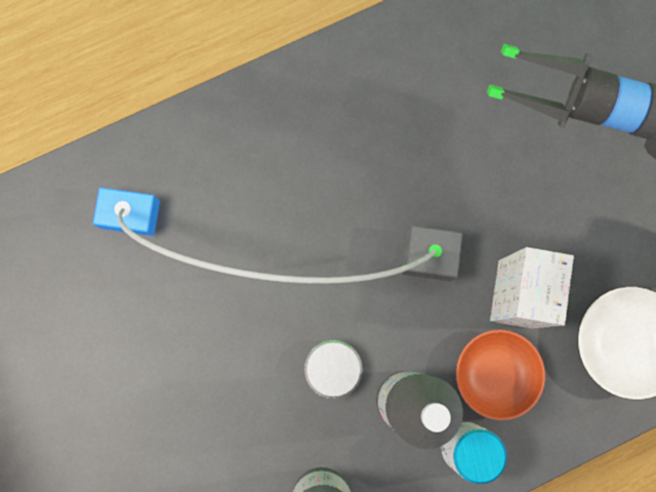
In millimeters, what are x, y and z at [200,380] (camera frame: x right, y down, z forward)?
(-193, 203, 1194)

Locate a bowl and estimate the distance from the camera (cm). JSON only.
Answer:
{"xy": [621, 342], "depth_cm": 120.7}

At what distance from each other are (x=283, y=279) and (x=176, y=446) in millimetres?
397

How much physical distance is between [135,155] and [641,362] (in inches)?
33.10

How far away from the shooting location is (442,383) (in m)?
0.96

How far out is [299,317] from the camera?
120.9 cm

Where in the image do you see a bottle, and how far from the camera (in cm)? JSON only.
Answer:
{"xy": [420, 408], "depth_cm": 91.4}

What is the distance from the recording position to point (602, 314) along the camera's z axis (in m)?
1.20

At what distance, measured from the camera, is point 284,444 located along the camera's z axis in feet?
3.88

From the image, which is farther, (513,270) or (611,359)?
(611,359)

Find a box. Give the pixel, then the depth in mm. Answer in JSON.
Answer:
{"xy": [532, 289], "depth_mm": 1056}

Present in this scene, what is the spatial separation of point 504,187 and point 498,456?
0.41m

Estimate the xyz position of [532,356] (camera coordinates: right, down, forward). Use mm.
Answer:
(306, 165, 1183)

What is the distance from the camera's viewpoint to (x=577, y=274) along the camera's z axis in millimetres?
1224

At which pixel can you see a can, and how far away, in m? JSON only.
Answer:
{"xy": [333, 369], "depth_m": 1.164}

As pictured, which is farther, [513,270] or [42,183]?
[42,183]

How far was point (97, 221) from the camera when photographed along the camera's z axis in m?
1.17

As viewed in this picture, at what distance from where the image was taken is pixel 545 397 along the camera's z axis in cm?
119.9

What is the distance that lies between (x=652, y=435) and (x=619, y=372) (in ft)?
2.33

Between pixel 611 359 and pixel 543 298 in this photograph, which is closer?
pixel 543 298

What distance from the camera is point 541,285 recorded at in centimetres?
105.7
